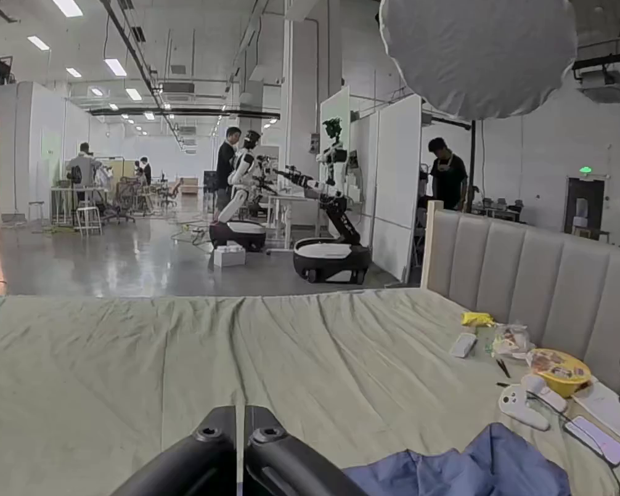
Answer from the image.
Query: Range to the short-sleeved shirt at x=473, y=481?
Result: 44.2 cm
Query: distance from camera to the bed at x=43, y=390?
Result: 51.2 cm
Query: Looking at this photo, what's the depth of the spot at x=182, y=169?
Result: 692.6 cm
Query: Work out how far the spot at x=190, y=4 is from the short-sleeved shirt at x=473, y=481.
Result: 842.6 cm
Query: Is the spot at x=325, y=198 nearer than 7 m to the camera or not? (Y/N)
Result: Y
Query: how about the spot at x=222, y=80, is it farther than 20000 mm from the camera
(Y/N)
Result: N
